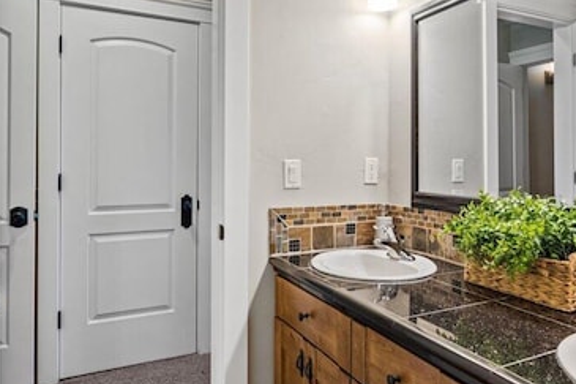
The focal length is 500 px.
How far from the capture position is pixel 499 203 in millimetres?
1465

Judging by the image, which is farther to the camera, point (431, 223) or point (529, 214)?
point (431, 223)

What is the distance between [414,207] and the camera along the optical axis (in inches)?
82.2

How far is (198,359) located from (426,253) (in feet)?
5.85

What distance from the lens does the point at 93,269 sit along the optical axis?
3.02 meters

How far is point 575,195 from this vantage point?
136 centimetres

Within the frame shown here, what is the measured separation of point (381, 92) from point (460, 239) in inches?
38.6

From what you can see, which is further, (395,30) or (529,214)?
(395,30)

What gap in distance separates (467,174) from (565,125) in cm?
49

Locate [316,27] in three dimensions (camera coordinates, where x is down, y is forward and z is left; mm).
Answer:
(-688, 2082, -126)

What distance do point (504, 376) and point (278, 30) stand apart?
158cm

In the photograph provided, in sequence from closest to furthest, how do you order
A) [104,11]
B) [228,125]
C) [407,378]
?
1. [407,378]
2. [228,125]
3. [104,11]

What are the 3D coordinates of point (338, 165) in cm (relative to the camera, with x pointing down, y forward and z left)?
(-12, 215, -23)

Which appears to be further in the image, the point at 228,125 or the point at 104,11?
the point at 104,11

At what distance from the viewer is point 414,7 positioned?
2.04 m

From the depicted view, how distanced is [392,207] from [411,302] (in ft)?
3.01

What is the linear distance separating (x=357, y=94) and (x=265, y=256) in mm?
801

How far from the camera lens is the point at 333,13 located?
2112 mm

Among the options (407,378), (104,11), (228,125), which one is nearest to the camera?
(407,378)

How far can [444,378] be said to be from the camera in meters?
1.03

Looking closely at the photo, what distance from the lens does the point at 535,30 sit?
147 cm

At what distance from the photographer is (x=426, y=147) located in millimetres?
2011

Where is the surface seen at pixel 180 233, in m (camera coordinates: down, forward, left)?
(0.24, 3.18, 0.62)
